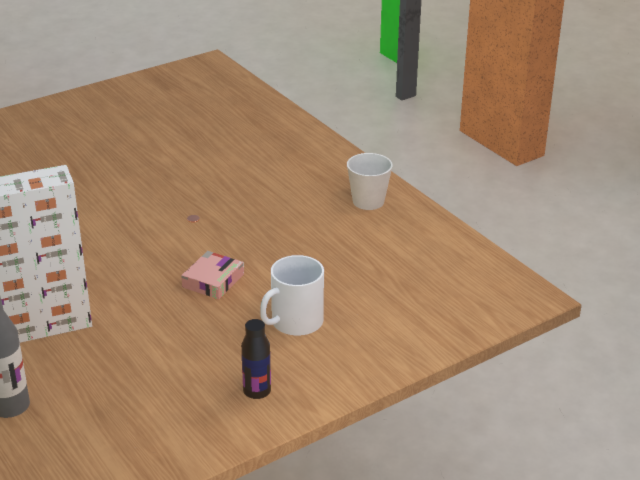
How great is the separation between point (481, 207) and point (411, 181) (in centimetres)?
25.3

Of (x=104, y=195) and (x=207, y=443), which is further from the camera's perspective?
(x=104, y=195)

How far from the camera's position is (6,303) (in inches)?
74.62

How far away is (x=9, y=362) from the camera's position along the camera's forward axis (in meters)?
1.74

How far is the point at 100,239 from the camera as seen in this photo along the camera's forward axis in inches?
86.55

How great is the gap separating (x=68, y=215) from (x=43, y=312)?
0.607 ft

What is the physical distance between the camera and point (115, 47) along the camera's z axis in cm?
453.2

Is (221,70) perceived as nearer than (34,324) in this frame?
No

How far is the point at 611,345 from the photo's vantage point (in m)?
3.05

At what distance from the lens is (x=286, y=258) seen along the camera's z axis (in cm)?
197.5

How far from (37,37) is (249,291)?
285.8 cm

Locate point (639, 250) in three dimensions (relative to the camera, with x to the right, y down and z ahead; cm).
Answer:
(92.1, 3.0, 340.9)

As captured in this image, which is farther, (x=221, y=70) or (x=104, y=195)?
(x=221, y=70)

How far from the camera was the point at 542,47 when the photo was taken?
359.5 centimetres

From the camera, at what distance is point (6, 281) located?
6.147 ft

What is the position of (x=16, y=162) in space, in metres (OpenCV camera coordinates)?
(-0.624, -0.159, 2.431)

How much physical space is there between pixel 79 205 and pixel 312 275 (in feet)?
1.84
